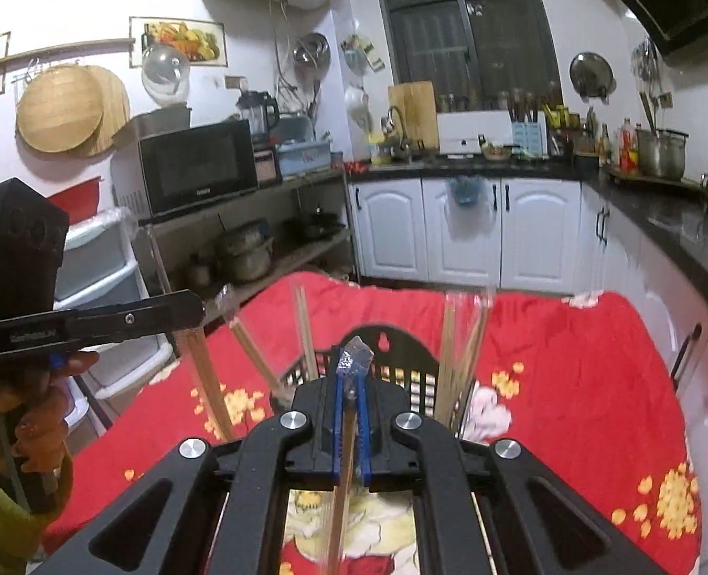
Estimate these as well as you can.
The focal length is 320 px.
- What depth does the camera see the surface at 592,197 at?
- 1.00 metres
- From this vantage point, how far off is the surface at 130,439?
- 0.35 metres
- How far are the surface at 359,101 and the surface at 505,288 from each other?
- 1.46 metres
- From the viewpoint of this shot, is the surface at 505,288 under 1.3 metres away? True or false?
- false
- In this picture, how far from the camera is the surface at 348,200?
- 1.77 metres
- How far is the surface at 185,292 from where the picture was taken?
- 0.15 metres
- What distance separates the surface at 533,263 from the camera?
- 1.46 metres
- how far apart the surface at 348,200 and the surface at 592,197
- 1.27 metres
